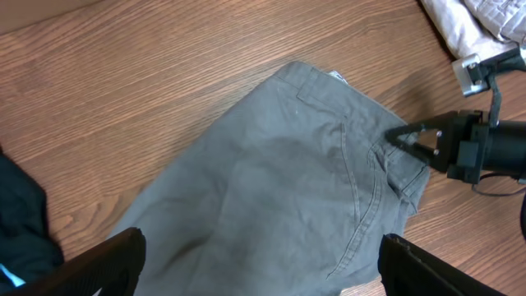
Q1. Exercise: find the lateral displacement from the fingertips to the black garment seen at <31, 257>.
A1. 27.3 centimeters to the left.

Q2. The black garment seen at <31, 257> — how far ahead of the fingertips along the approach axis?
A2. 15.1 centimeters.

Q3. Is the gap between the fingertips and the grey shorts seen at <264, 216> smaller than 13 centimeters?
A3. Nope.

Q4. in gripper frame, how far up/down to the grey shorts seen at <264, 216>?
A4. 16.3 centimeters down.

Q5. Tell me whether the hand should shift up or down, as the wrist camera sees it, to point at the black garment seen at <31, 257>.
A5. Down.

